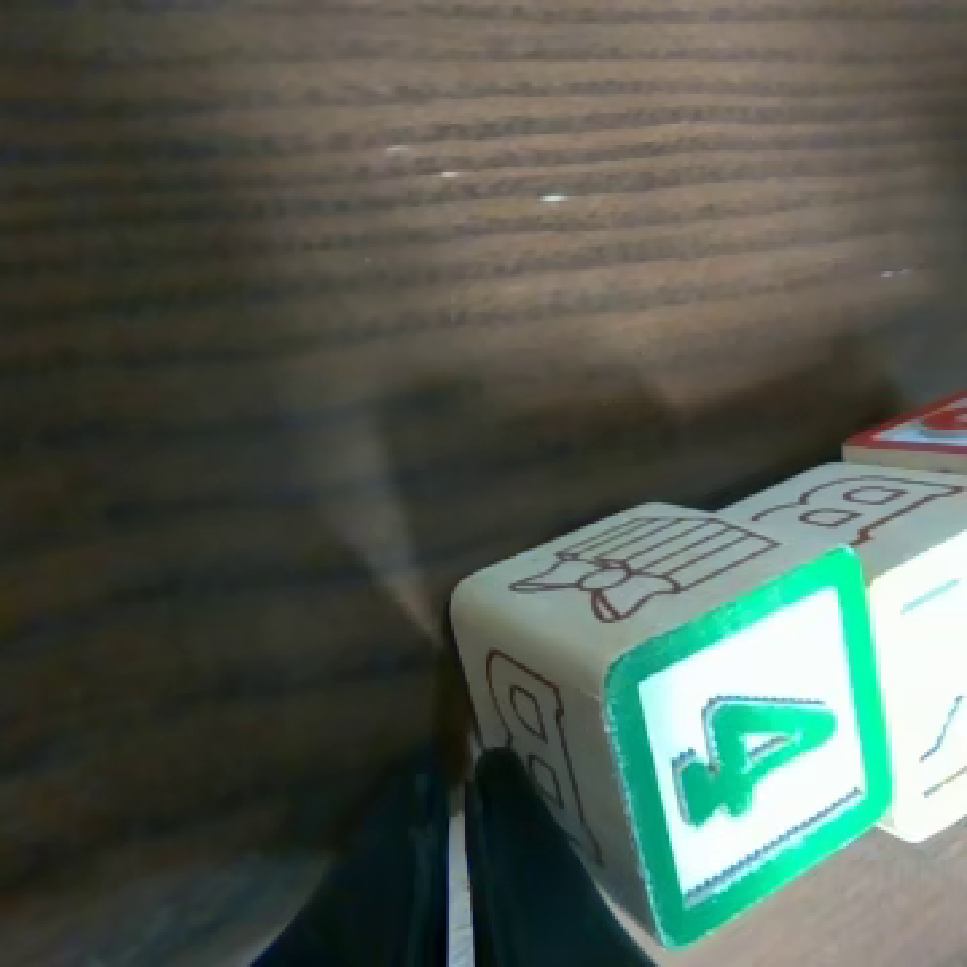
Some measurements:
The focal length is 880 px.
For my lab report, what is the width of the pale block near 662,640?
35 mm
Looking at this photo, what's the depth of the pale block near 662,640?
75 mm
